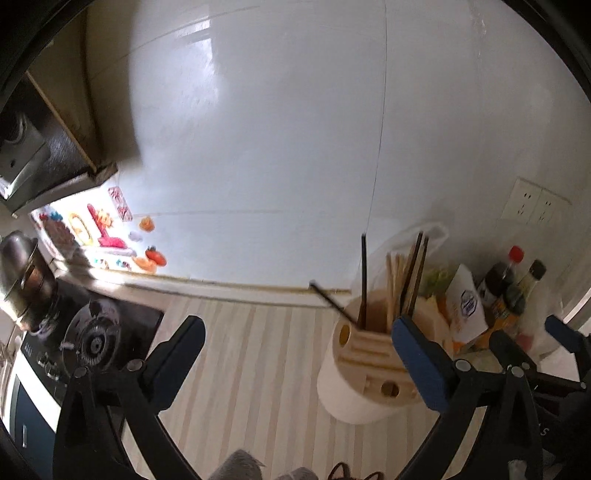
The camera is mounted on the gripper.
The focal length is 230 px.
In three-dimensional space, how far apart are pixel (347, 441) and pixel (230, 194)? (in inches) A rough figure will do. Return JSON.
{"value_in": 17}
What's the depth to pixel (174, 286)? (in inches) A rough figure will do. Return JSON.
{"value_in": 18}
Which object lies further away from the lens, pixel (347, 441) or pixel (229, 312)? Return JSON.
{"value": "pixel (229, 312)"}
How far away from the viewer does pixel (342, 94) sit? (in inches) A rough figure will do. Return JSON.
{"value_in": 8}
